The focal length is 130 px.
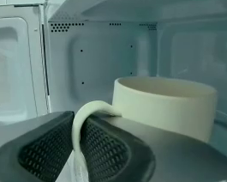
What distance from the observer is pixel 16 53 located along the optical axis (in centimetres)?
16.3

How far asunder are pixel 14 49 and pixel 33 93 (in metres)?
0.082

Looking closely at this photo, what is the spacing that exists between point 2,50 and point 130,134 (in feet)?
0.701

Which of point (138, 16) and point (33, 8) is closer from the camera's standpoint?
point (33, 8)

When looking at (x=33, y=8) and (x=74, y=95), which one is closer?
(x=33, y=8)

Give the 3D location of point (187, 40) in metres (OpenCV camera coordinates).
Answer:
(0.164, -0.096, 0.261)

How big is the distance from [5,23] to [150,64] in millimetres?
318

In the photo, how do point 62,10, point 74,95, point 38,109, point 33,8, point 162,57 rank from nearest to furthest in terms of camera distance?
point 62,10
point 33,8
point 38,109
point 74,95
point 162,57

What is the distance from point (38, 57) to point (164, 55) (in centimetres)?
28.3

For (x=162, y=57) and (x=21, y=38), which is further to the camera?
(x=162, y=57)

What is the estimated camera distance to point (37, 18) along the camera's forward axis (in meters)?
0.152

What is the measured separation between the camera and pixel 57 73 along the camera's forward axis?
0.198 metres

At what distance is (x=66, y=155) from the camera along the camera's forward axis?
0.106 metres

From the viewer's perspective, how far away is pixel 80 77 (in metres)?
0.250

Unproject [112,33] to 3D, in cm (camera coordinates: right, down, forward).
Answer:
(0.2, -11.2, 24.4)

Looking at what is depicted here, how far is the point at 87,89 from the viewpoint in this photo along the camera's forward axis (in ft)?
0.878

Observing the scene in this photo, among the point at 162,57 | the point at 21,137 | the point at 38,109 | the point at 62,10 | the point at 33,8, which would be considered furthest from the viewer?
the point at 162,57

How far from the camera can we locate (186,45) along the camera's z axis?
10.47 inches

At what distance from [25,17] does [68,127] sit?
0.170m

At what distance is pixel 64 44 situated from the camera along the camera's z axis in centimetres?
18.9

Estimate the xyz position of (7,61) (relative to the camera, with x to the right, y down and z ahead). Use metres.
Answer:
(-0.170, -0.037, 0.162)

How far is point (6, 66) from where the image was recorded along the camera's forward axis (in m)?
0.164

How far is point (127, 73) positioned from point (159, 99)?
22.8 centimetres
